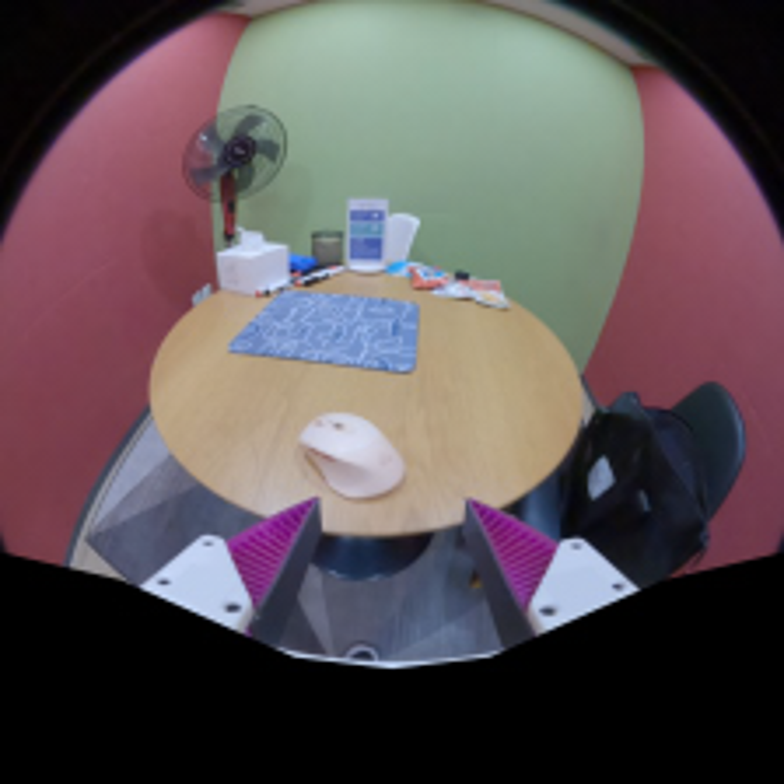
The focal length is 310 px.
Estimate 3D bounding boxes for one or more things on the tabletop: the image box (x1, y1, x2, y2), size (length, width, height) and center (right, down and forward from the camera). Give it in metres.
- beige computer mouse: [301, 413, 406, 497], [0.097, 0.058, 0.044], [-0.040, 0.063, 0.285] m

